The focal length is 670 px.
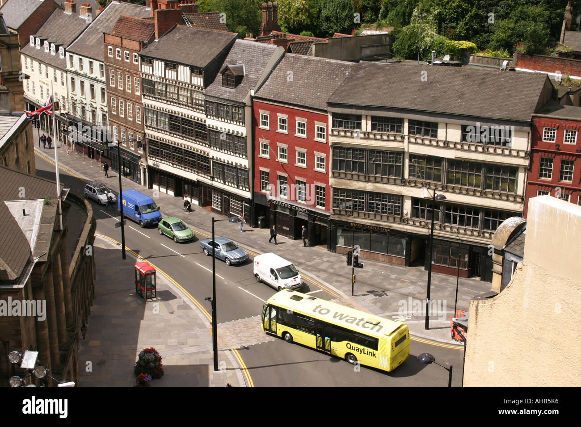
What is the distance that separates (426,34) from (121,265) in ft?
154

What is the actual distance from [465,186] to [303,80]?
1603 cm

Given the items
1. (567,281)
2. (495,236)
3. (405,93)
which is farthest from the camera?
(405,93)

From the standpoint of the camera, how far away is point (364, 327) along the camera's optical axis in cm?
3572

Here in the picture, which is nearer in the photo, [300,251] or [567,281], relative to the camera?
[567,281]

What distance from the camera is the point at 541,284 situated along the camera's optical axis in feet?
54.0

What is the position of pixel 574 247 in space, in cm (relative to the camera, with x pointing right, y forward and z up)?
(643, 1509, -76)

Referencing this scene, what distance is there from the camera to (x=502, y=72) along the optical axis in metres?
46.5

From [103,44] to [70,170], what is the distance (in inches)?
598

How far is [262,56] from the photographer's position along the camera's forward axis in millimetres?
57500

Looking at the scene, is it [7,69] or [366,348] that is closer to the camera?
[366,348]

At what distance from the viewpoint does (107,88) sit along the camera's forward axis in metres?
74.2

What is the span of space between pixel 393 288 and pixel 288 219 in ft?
42.7

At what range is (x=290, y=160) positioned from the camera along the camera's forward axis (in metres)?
55.0

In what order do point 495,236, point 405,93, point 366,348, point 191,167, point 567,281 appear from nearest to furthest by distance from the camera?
point 567,281, point 495,236, point 366,348, point 405,93, point 191,167

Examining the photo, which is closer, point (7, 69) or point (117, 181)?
point (7, 69)

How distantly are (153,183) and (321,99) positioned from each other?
26.0 metres

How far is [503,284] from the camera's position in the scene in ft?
77.4

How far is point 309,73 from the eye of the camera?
5403cm

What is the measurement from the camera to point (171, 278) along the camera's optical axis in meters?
48.8

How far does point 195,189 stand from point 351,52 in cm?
2012

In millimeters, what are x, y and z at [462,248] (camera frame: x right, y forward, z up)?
(12520, 48375, -2517)

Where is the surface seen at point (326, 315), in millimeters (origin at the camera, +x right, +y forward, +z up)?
(2022, 37406, -5738)
